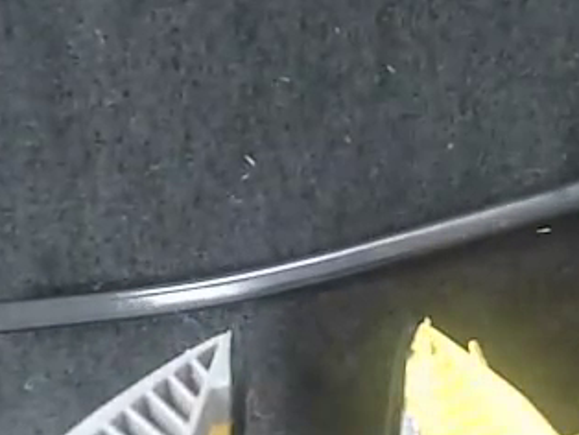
distance from camera to pixel 548,270? No need to be exact.
Answer:
12 centimeters
Is pixel 270,258 nearer to the camera than pixel 224,415, or the other way round?
Answer:
Pixel 224,415
Guess how far pixel 371,325 is from the lens. No need to be exact.
Answer:
13 centimeters
Please report the distance between the lens and pixel 26,216. No need to be exact.
Answer:
14 centimeters
Estimate how far from the lens pixel 8,266 is. No need to be exact.
Answer:
14 centimeters
distance from camera to pixel 366,153? No need to be exact.
Answer:
13 centimeters
Distance from pixel 371,325 to pixel 366,153? No need to be exact.
Answer:
3 centimeters
